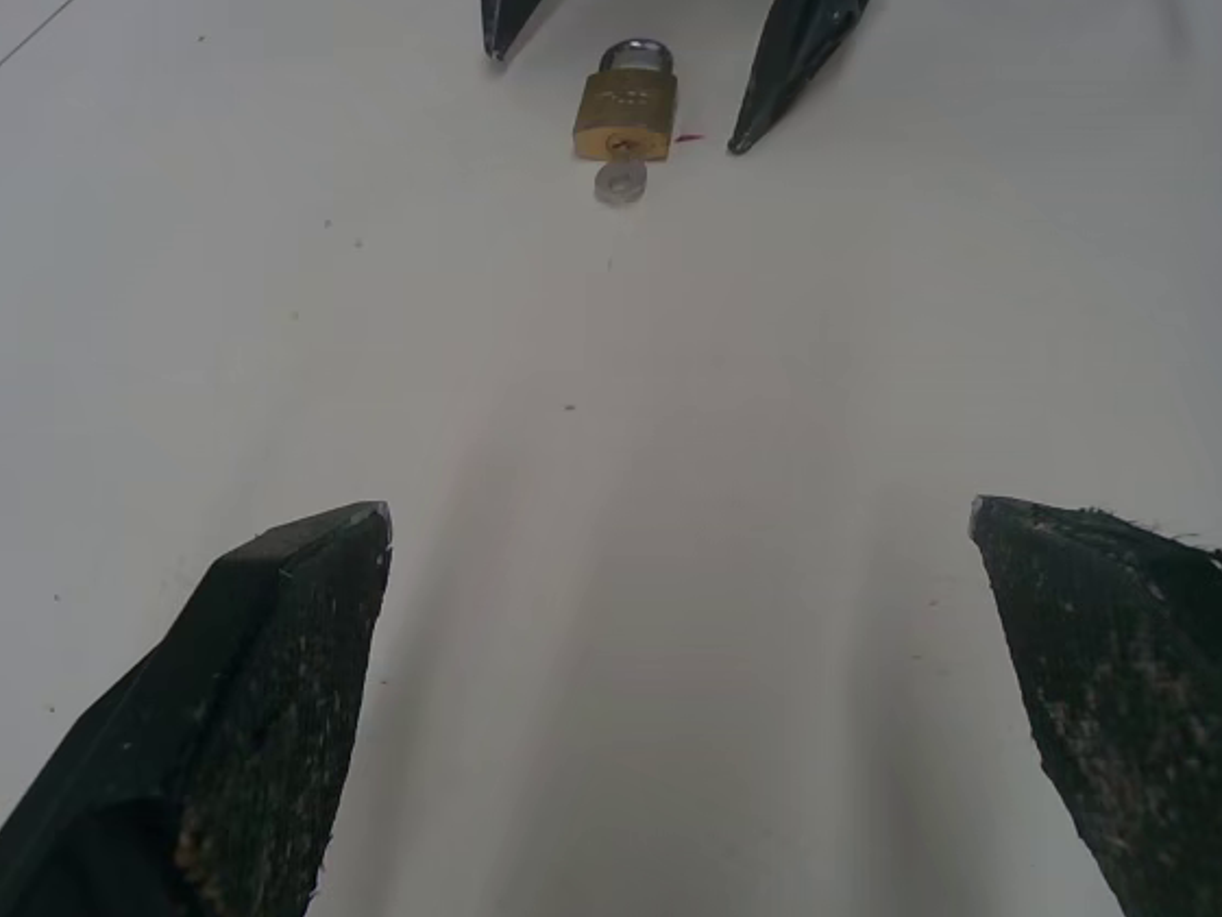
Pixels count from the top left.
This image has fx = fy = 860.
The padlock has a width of 2.3cm.
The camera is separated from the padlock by 20.3cm.
